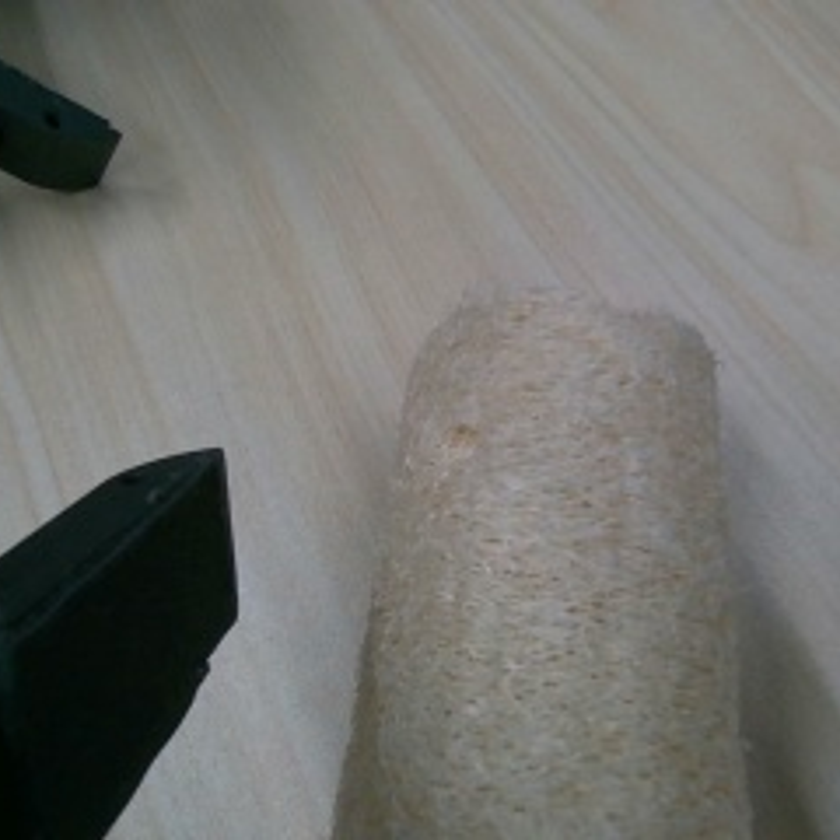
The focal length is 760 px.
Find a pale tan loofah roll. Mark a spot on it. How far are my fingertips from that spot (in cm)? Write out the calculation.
Where the fingertips would meet: at (579, 478), depth ~ 11.2 cm
Pale tan loofah roll: at (544, 722), depth ~ 7.8 cm
Ahead = object depth - fingertip depth = 7.8 - 11.2 = -3.4 cm
Right of the fingertips ~ -0.6 cm
Down from the fingertips ~ 2.3 cm
Straight-line distance = sqrt(ahead**2 + right**2 + down**2) = sqrt((-3.4)**2 + (-0.6)**2 + 2.3**2) = 4.1 cm
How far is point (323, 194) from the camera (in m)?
0.168
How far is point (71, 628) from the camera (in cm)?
6.0
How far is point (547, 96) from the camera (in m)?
0.177
